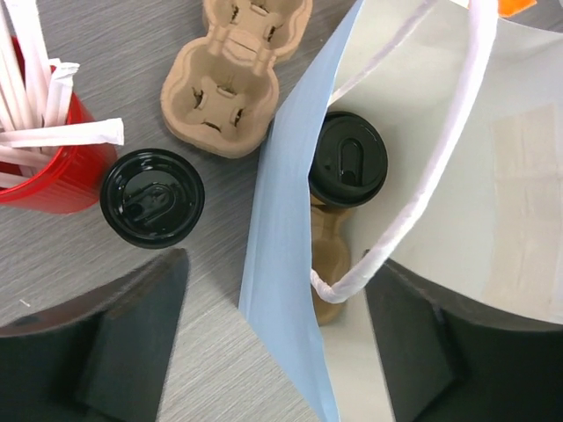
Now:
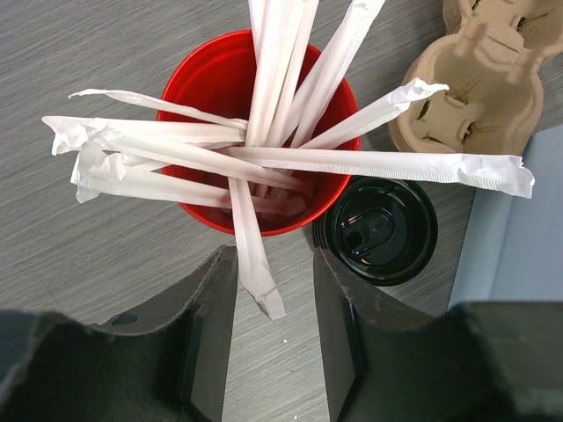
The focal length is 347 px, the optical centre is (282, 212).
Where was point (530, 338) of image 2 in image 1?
on the gripper
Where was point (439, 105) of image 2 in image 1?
[212, 95]
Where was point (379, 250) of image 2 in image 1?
[159, 217]
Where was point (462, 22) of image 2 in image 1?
[209, 28]
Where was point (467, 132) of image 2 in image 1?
[237, 117]
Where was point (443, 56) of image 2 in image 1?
[200, 55]
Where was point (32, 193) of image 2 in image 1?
out of view
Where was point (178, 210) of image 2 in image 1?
out of view
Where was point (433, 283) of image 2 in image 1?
[230, 245]
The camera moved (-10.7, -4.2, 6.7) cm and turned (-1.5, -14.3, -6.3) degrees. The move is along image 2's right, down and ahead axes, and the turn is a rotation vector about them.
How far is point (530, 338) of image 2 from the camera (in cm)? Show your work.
Same point in image 1: it moves with the camera, so can't triangulate
Estimated depth ≈ 3.3 cm
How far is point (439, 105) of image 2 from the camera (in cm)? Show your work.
Same point in image 1: (212, 95)
Lens distortion: small
With the camera's turn undone = (212, 95) rotated by (1.5, 14.3, 6.3) degrees = (313, 84)
Parallax in x = 313 - 439 = -126 px
Pixels from centre = 313 - 282 = 31 px
Depth = (focal length * move right - pixels from centre * move ahead) / parallax = (347 * (-10.7) - 31 * 6.7) / (-126) = (-3712.9 - 207.7) / (-126) = -3920.6 / (-126) = 31.1 cm
